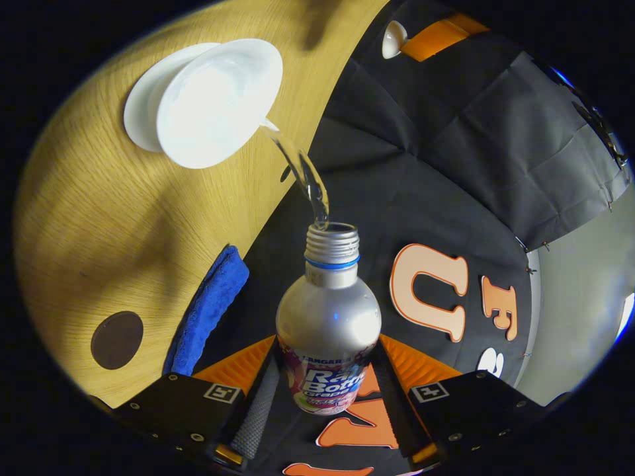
Of the two, pixel (410, 216) and pixel (360, 342), which one is farther back? Reply in plain English.
Of pixel (410, 216) and pixel (360, 342), the camera is farther from pixel (410, 216).
What's the as-the-crow-flies distance from pixel (360, 342) to pixel (410, 216)? Reply in plain English.
The actual distance between pixel (360, 342) and pixel (410, 216) is close to 55.9 centimeters.
In this image, is pixel (347, 312) over 20 centimeters away from the camera? Write 1 for yes and 0 for no.
0
What's the range from the camera to pixel (342, 128)? Reply in plain English.
As far as I can tell, pixel (342, 128) is 62.1 centimeters from the camera.
Pixel (485, 278) is how far from the camera? Reply in plain English.
Looking through the camera, pixel (485, 278) is about 49.1 centimeters away.
Find the distance between pixel (337, 289) and the camera. Reply in plain English.
Pixel (337, 289) appears at a camera distance of 9.4 centimeters.
